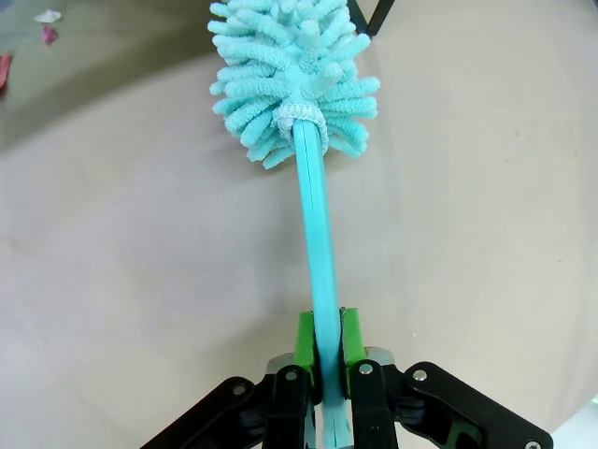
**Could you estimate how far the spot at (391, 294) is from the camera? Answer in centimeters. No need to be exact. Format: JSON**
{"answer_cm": 22}

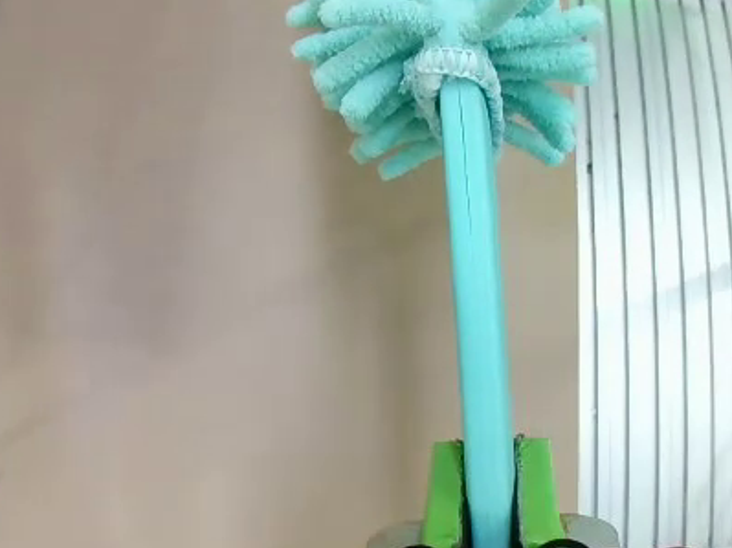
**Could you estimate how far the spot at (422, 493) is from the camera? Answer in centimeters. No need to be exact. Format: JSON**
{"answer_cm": 36}

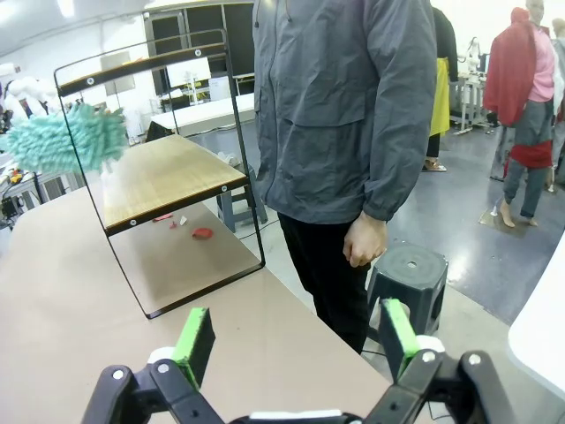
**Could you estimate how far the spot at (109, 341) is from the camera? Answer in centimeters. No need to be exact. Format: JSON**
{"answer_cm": 42}

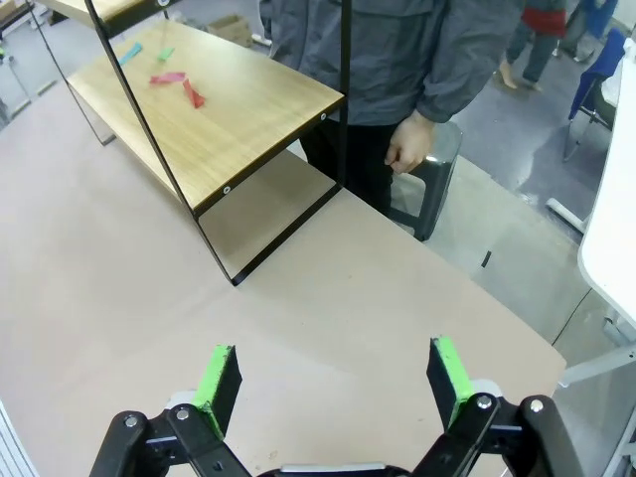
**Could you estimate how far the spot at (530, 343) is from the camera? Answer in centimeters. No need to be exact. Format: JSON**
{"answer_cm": 36}

